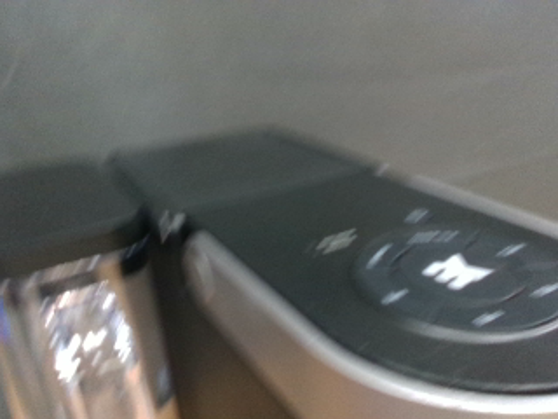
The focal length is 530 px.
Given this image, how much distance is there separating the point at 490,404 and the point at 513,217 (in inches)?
4.26

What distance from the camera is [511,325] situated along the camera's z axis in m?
0.14

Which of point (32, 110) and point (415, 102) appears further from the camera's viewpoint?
point (415, 102)

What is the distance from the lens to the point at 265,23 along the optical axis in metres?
0.45

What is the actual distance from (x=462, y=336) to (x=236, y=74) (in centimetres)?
36.5

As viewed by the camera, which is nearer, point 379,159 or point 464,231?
point 464,231

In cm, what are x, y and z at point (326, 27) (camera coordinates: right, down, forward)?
(3.4, -15.8, 46.8)

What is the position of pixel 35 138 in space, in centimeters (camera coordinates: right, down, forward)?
(-18.9, -5.3, 40.5)

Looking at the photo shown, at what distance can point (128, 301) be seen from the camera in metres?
0.24

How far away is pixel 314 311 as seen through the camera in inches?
6.15

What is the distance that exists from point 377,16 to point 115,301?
0.36 m

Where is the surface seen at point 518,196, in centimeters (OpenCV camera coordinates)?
(27.8, -1.5, 64.6)

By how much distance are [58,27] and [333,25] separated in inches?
8.79

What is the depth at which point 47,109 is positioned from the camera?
400 mm

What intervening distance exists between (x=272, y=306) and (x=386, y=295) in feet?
0.11

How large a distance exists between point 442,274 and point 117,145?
329 mm

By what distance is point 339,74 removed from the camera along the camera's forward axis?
486 millimetres

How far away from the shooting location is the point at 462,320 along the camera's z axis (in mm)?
148

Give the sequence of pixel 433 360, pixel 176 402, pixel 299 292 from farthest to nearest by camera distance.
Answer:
1. pixel 176 402
2. pixel 299 292
3. pixel 433 360

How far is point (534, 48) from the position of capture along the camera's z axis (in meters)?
0.57

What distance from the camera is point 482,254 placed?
0.18 m

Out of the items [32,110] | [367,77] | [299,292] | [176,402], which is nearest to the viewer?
[299,292]

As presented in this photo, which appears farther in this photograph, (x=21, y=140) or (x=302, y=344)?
(x=21, y=140)
